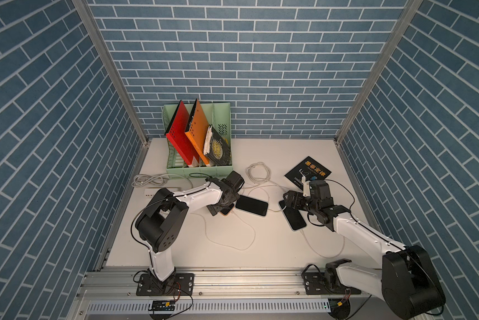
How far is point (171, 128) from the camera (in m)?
0.857
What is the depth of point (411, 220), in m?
0.764
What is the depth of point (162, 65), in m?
0.920
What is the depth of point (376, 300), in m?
0.698
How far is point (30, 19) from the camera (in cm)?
55.5
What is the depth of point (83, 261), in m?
0.761
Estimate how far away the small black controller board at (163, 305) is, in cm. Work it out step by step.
Endpoints: (152, 305), (174, 305)
Physical size ≈ 8.2 cm
Size in the image = 174 - 152 = 22 px
Focal length ≈ 200 px
Depth = focal length * physical size / size in the image = 200 * 8.2 / 22 = 74.5 cm
